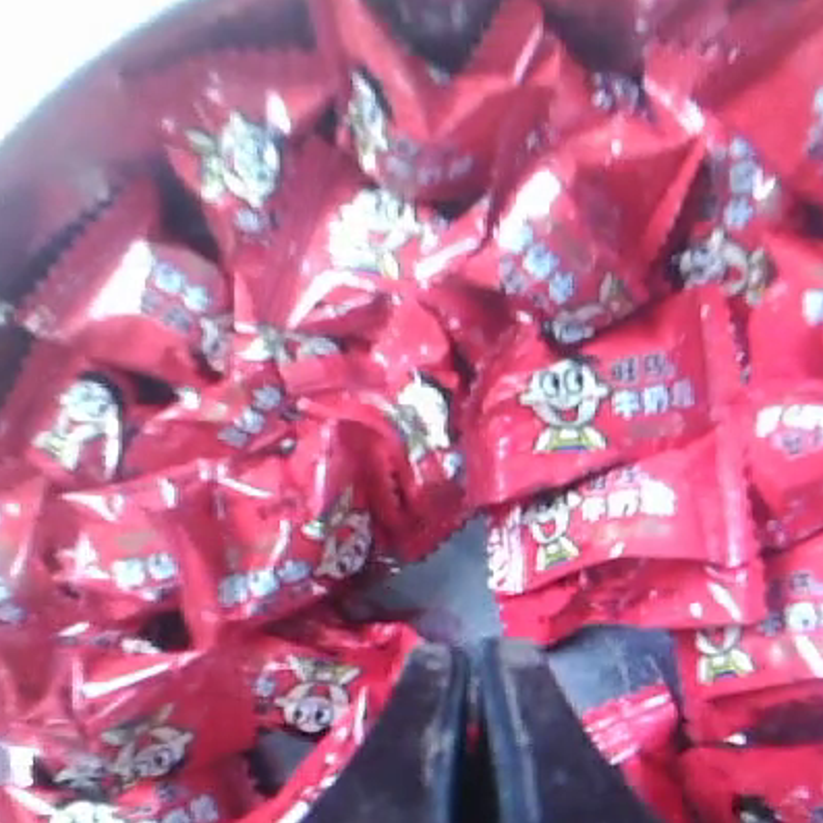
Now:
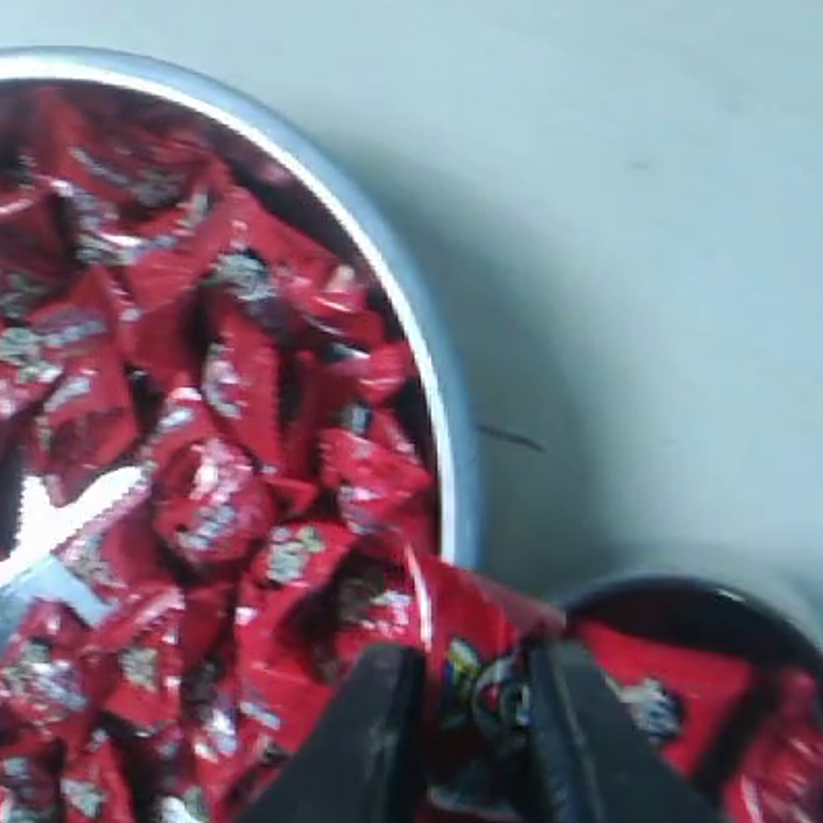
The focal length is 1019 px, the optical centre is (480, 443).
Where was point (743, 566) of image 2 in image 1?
out of view
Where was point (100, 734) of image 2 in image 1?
out of view
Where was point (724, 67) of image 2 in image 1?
out of view
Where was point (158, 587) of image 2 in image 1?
out of view
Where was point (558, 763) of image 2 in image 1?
on the gripper
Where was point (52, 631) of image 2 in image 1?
out of view
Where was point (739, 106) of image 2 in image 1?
out of view
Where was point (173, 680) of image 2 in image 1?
out of view
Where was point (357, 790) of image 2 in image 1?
on the gripper
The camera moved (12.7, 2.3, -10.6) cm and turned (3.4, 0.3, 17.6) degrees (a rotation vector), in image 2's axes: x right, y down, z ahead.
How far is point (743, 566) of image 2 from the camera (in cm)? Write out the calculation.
Same point in image 1: out of view, so can't triangulate
Depth ~ 23.8 cm
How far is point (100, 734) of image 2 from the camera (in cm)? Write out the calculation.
Same point in image 1: out of view, so can't triangulate
Depth ~ 25.1 cm
